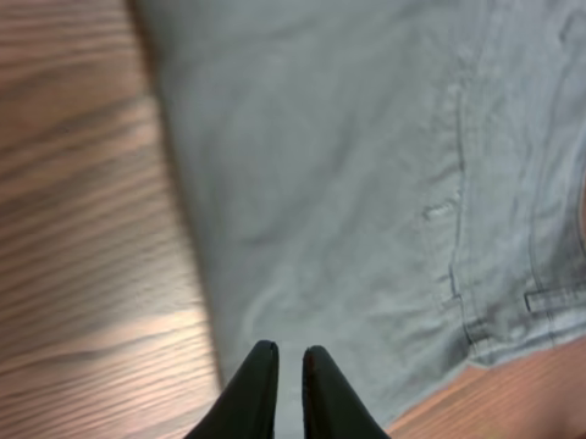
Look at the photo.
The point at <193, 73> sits 6.8 inches from the camera.
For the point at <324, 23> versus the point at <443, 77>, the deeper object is the point at <443, 77>.
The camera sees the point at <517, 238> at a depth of 11.4 inches.
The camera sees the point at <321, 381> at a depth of 2.8 inches.
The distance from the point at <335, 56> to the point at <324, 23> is 0.6 inches.
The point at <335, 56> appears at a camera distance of 7.6 inches.
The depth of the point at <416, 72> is 8.3 inches.
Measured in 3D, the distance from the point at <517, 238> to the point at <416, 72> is 6.1 inches.
